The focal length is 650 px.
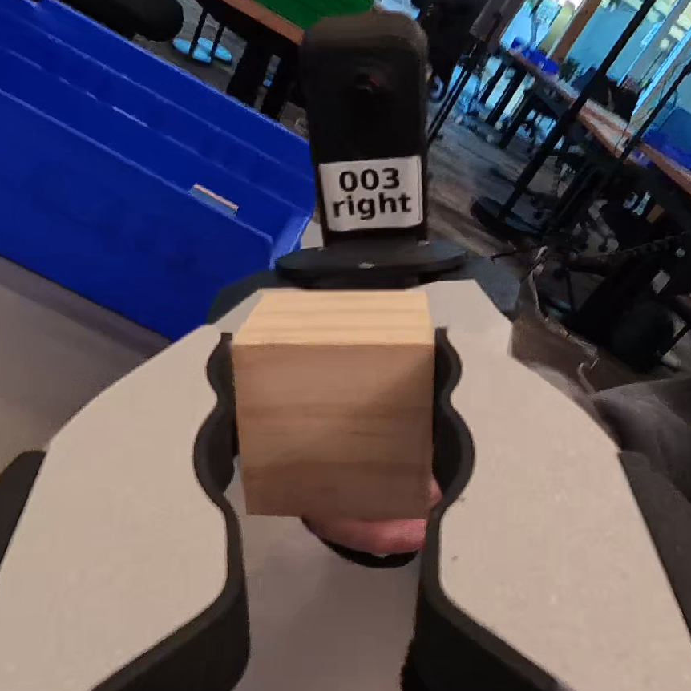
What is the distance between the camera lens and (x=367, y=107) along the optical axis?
0.240 m

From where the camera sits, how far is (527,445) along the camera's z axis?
93 mm

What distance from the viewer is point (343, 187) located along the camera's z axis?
10.19 inches

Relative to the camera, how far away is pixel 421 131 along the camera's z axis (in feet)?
0.806

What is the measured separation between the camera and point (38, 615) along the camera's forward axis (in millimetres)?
68

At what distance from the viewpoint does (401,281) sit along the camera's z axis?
229mm

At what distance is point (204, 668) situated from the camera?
6.8 centimetres

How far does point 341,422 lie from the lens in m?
0.129

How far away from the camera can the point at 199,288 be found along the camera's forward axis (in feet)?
1.288
